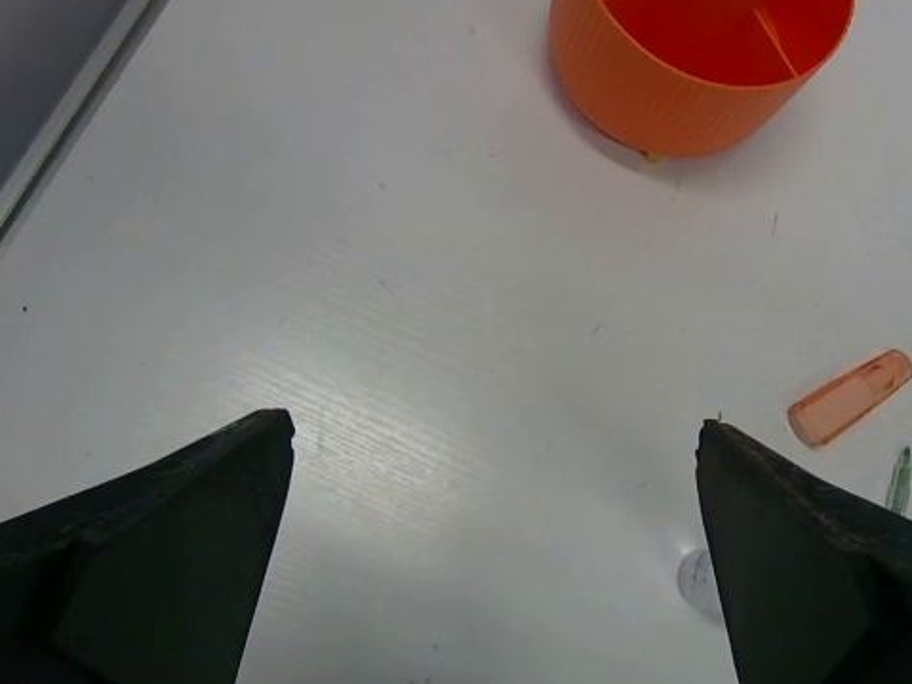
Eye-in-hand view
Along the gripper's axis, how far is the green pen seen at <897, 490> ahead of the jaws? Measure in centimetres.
12.5 centimetres
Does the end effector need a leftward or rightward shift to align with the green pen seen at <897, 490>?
right
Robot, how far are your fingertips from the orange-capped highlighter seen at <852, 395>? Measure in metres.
0.331 metres
